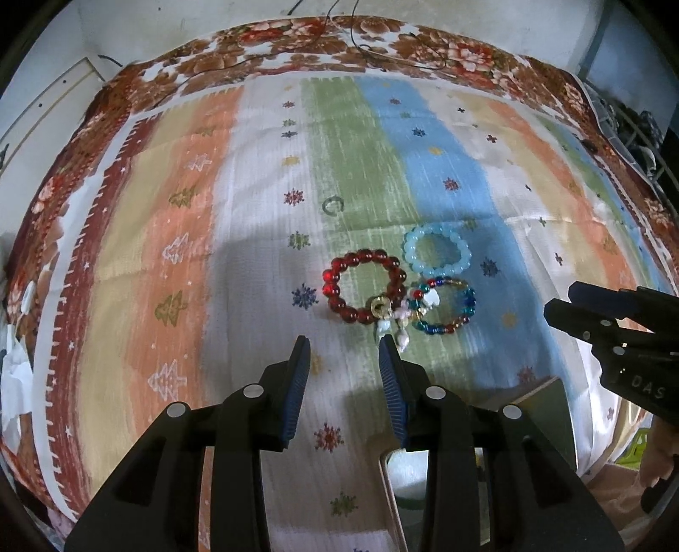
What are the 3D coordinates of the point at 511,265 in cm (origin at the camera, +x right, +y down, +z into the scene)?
(18.9, -1.7, 25.2)

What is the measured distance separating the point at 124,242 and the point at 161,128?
0.271 meters

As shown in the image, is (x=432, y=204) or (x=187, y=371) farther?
(x=432, y=204)

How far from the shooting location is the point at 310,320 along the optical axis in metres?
0.215

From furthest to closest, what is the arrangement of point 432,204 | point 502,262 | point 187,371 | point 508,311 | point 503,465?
point 432,204, point 502,262, point 508,311, point 187,371, point 503,465

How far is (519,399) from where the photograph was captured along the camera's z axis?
0.130 m

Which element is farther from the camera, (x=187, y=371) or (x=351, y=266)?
(x=351, y=266)

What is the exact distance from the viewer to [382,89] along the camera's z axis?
40.8 cm

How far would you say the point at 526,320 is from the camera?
0.224 m

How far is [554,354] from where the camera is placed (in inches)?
8.07

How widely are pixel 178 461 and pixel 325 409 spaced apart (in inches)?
5.89

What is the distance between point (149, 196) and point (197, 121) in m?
0.183

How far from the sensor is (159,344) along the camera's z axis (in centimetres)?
19.0

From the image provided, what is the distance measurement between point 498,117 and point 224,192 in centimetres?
56.4

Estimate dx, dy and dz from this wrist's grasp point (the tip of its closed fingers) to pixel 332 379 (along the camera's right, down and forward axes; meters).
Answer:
(-0.009, 0.043, 0.064)

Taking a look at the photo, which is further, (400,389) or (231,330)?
(231,330)

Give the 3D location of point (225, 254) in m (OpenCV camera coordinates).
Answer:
(-0.116, -0.025, 0.235)

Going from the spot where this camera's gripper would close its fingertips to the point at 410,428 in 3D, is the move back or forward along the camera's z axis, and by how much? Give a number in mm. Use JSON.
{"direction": "back", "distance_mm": 62}

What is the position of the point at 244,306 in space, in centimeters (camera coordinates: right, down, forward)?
(-8.7, 2.2, 21.4)

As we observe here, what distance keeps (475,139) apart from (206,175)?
415mm

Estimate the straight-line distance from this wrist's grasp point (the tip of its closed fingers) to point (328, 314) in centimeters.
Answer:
8.9

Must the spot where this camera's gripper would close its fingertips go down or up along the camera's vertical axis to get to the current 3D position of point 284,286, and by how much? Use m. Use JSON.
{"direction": "up", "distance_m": 0.030}

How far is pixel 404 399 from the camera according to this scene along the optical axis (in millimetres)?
76

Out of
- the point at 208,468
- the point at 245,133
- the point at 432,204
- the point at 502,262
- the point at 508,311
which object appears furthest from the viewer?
the point at 245,133

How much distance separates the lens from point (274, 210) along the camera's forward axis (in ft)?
0.856

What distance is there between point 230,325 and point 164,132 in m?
0.403

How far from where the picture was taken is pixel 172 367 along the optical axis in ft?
0.596
